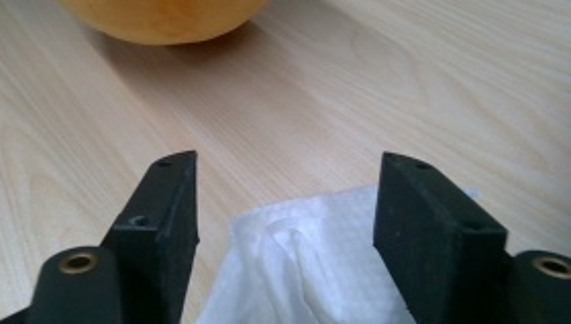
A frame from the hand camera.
Prompt: what depth is the wipe at column 292, row 284 at
Reply in plain English.
Response: I'd estimate 13.7 centimetres.

Prompt: At what distance from the camera does point column 149, row 121 appear? Reply in plain English.
Response: That's 21.2 centimetres.

Prompt: What depth would a depth sensor at the camera report for point column 319, row 318? Reply in plain English.
Response: It's about 13.6 centimetres away.

Prompt: how far away is point column 70, row 223 from the camera in this shot
Reply in plain English.
Response: About 17.6 centimetres from the camera.

Prompt: Point column 145, row 115 or point column 523, row 217: which one is farther away from the camera? Reply in plain English.
Response: Point column 145, row 115 is the farther one.

Prompt: In this image, which is closer: point column 521, row 162 or point column 474, row 7? Reply in plain English.
Response: It looks like point column 521, row 162 is nearer.

Prompt: how far the wipe at column 292, row 284 from point column 70, row 223
Reply in plain English.
Response: Around 10.0 centimetres.

